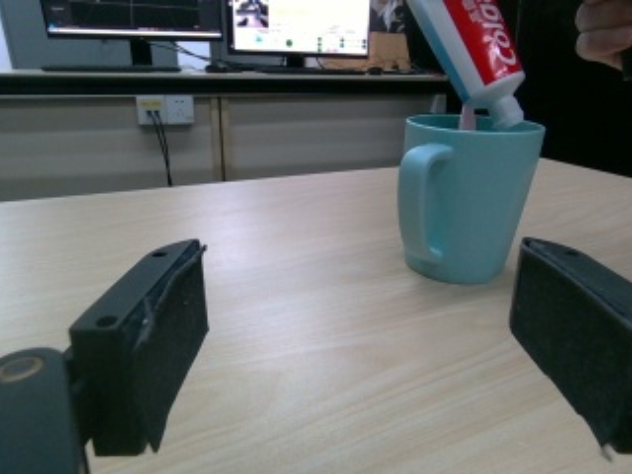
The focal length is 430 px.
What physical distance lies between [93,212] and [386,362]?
0.32 meters

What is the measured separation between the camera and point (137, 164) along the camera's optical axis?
4.471 feet

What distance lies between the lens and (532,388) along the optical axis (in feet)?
0.64

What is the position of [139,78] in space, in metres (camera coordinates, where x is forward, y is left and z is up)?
(1.130, 0.467, 0.420)

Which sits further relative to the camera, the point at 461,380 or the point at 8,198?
the point at 8,198

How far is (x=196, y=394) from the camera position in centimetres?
18.9

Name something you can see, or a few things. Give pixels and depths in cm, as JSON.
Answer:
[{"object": "tube", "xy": [476, 46], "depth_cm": 24.7}, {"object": "mug", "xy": [467, 198], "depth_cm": 25.6}]

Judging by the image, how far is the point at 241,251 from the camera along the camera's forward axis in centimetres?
32.9

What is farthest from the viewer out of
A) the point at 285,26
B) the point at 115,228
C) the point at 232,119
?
the point at 285,26

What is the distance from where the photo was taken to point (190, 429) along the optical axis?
0.559ft

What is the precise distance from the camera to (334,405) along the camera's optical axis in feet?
0.60

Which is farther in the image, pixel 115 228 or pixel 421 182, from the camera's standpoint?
pixel 115 228

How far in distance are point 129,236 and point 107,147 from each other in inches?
43.59

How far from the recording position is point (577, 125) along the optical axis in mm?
1183

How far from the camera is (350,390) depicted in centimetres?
19.2

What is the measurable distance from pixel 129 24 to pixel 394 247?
62.04 inches

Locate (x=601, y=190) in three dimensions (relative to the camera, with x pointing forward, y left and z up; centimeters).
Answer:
(51.0, -34.4, 5.6)

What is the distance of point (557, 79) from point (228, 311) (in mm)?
1320
